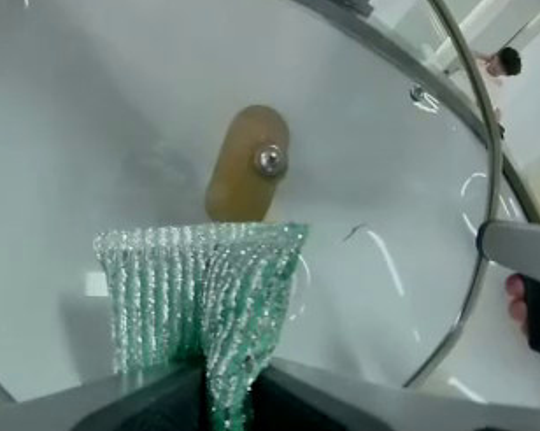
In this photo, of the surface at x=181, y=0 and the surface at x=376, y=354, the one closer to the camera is the surface at x=181, y=0.
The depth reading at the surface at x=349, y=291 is 23.5 cm.
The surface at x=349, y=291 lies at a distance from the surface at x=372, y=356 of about 7.3 cm.
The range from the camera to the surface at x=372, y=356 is 23.6 cm.
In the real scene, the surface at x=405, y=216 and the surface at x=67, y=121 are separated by 29.0 cm, point to point.
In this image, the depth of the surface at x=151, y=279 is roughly 9.1 cm.
